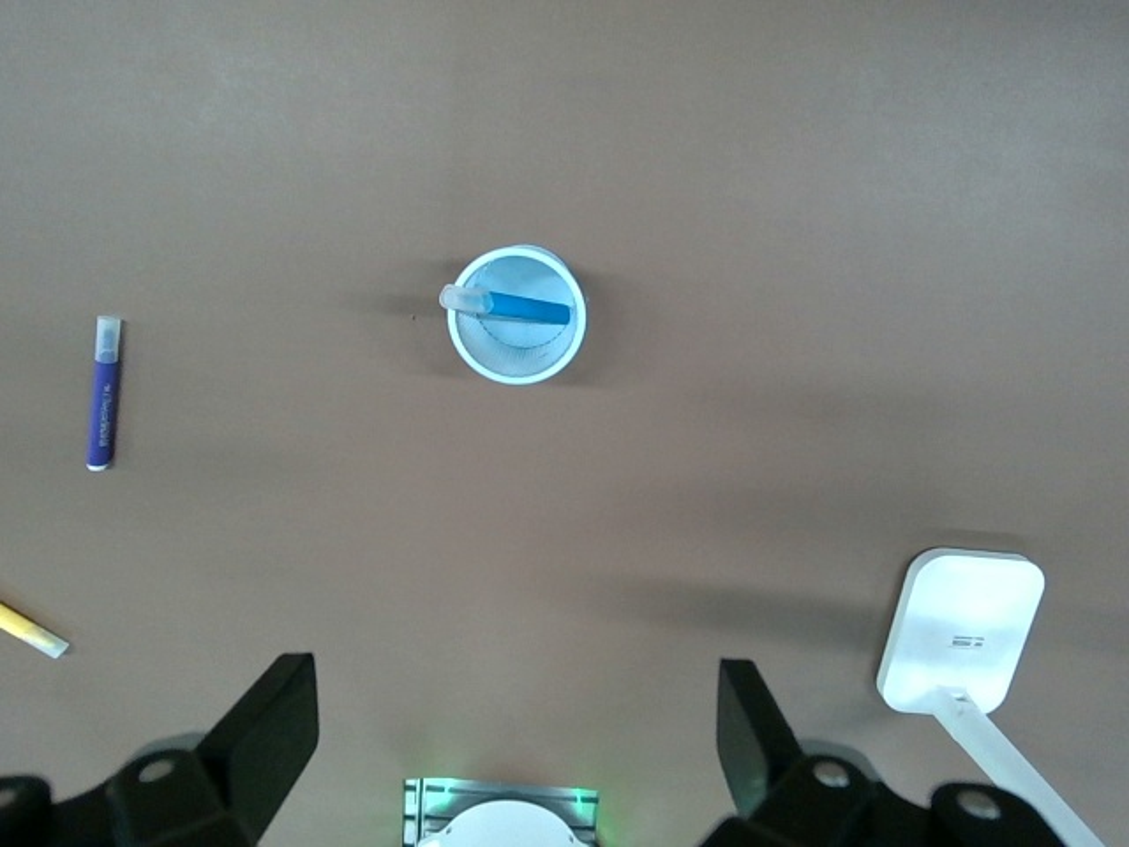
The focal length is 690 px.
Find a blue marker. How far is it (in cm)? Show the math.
Pixel: (108, 339)
Edge pixels: (99, 470), (110, 316)
Size in pixels = sqrt((110 - 99)^2 + (470 - 316)^2) = 154 px
True size ≈ 13.1 cm
Depth = focal length * true size / size in pixels = 690 * 13.1 / 154 = 58.7 cm
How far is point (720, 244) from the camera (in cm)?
52.6
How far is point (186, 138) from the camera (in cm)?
50.0
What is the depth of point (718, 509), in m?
0.59
